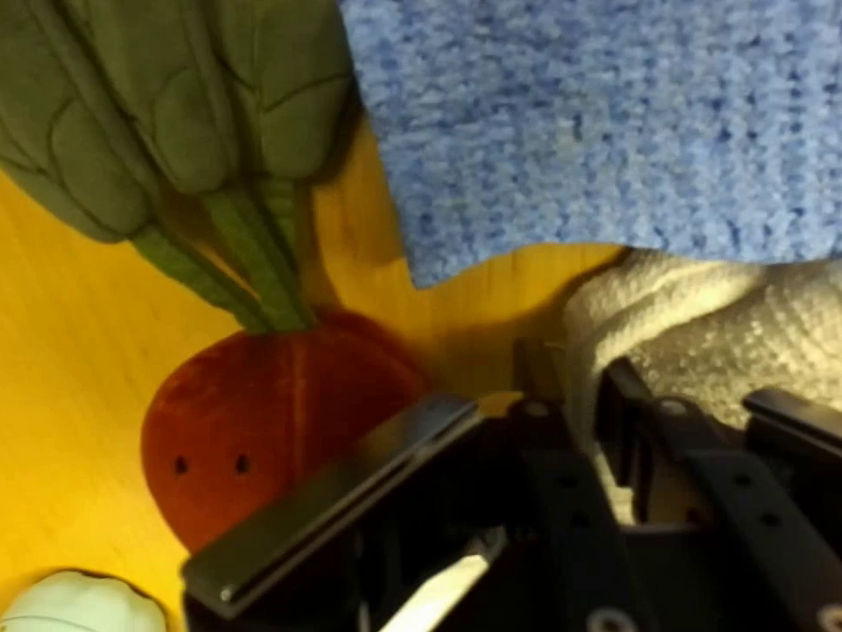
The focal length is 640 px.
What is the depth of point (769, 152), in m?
0.126
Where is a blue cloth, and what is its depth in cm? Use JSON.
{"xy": [663, 132], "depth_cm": 12.8}
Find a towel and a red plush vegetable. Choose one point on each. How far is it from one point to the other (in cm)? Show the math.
Towel: pixel (794, 351), depth ≈ 13.9 cm
Red plush vegetable: pixel (267, 430), depth ≈ 14.8 cm
Offset across the image ≈ 11.8 cm
Depth offset = 14.8 − 13.9 = 0.9 cm
Straight-line distance = √(offset across the image² + depth offset²) = √(11.8² + 0.9²) = 11.8 cm
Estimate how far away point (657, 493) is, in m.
0.114
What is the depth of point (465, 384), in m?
0.192
